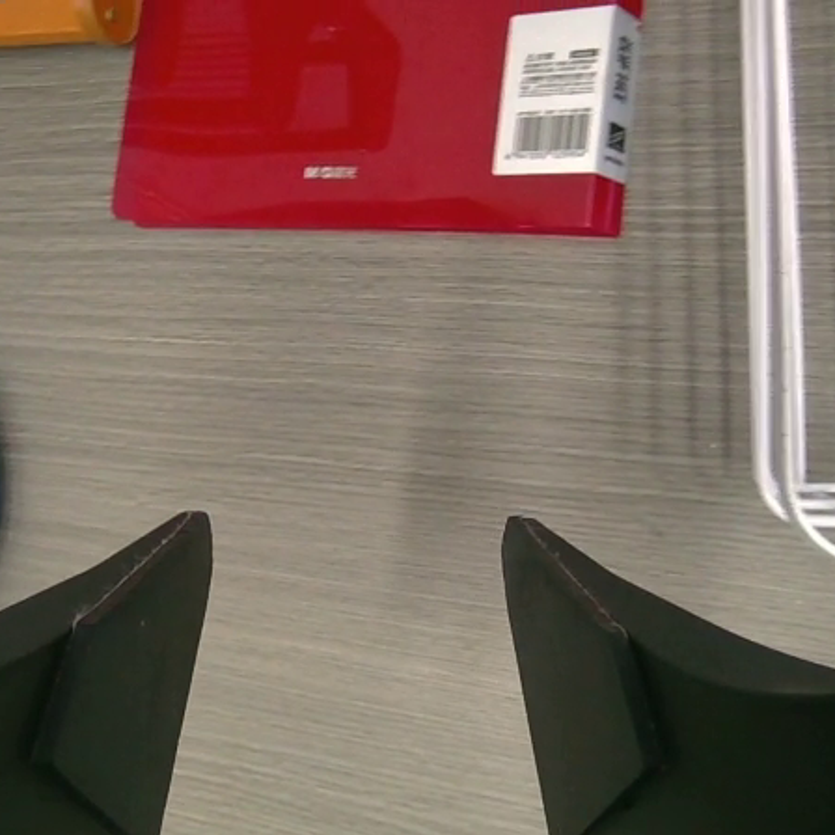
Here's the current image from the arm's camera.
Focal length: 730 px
1. What horizontal direction in the frame should the red folder be shifted so that it lines up with the gripper?
Left.
2. If the camera-carrying gripper advances 20 inches, do the fingertips stop short of the point even with the red folder? (yes/no)
No.
